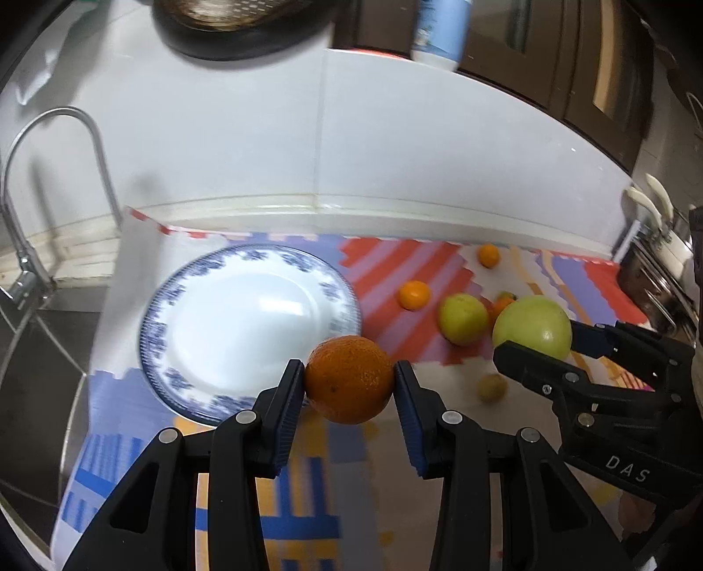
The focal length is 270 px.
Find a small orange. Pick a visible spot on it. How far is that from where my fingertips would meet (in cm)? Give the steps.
Where the fingertips would meet: pixel (347, 368), depth ≈ 13.1 cm
Small orange: pixel (350, 381), depth ≈ 10.2 cm
Ahead = object depth − fingertip depth = 10.2 − 13.1 = -2.9 cm
Right of the fingertips ≈ 0.1 cm
Down from the fingertips ≈ -0.3 cm
Total distance = √(ahead² + right² + down²) = √((-2.9)² + 0.1² + (-0.3)²) = 2.9 cm
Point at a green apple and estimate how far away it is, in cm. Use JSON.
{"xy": [462, 316], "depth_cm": 22.8}
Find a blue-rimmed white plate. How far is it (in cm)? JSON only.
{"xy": [223, 328], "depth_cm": 23.5}
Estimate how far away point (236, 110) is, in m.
0.23
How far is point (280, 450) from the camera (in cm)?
6.9
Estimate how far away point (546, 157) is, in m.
0.28
